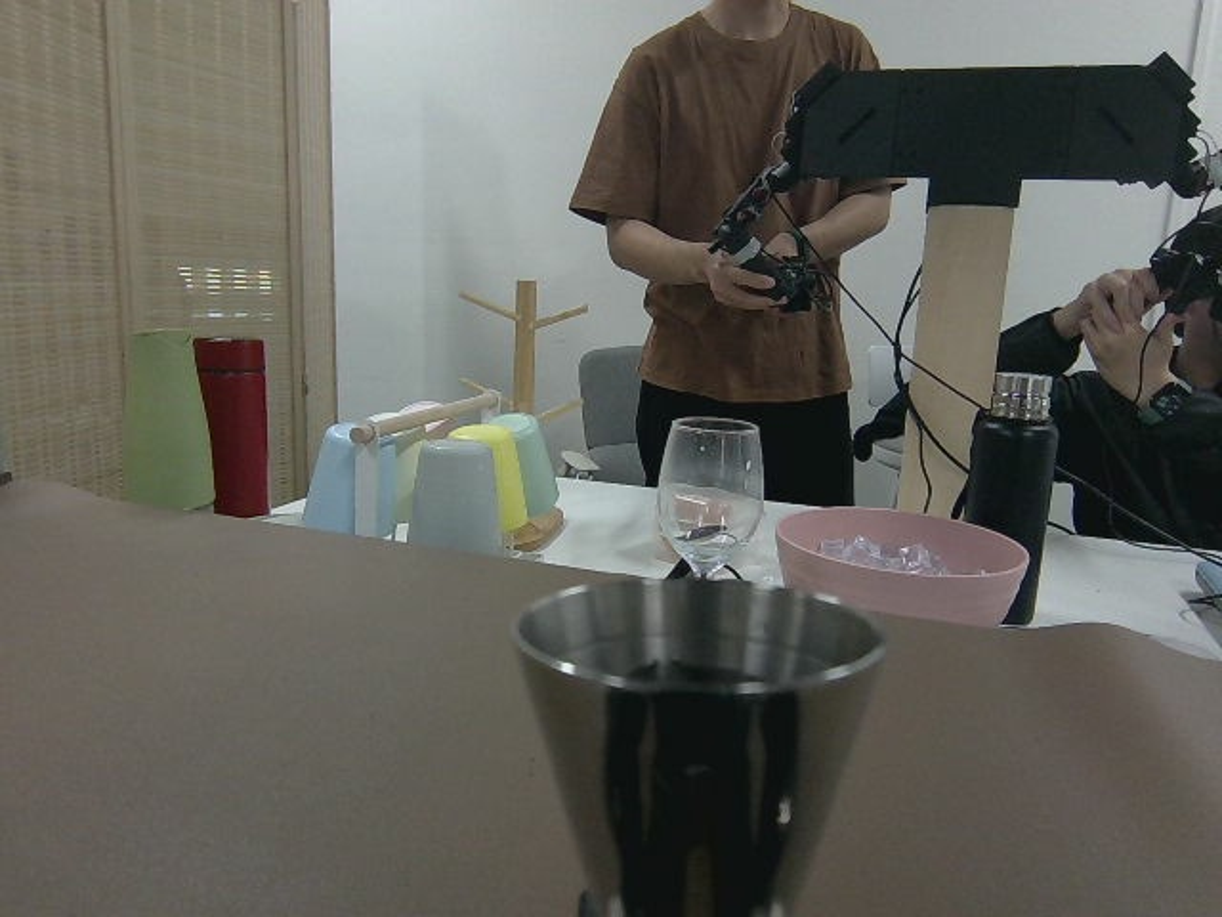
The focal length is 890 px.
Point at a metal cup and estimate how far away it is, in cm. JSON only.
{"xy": [697, 705], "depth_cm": 12.7}
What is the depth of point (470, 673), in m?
0.426
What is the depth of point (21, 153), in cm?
124.6
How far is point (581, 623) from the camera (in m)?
0.163
